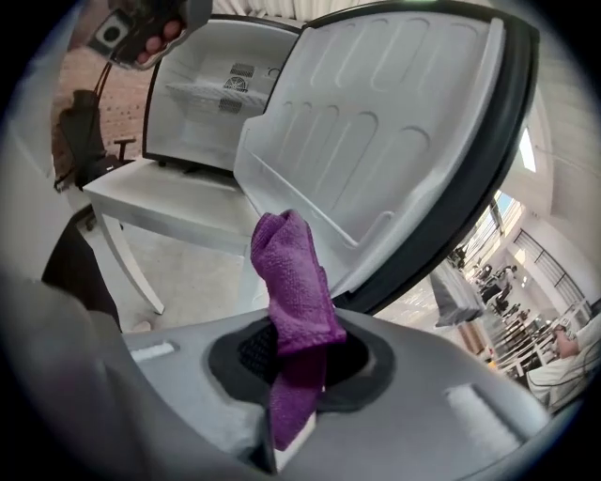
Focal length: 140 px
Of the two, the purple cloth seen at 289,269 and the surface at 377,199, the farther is the surface at 377,199.
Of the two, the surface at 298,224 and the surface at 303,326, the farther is the surface at 298,224.
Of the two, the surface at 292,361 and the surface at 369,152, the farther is the surface at 369,152.
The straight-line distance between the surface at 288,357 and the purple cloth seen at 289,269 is 2.2 inches.
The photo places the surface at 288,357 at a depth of 2.8 inches.
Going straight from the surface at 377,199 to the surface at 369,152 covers 2.2 inches.
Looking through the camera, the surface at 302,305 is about 3.1 inches away.
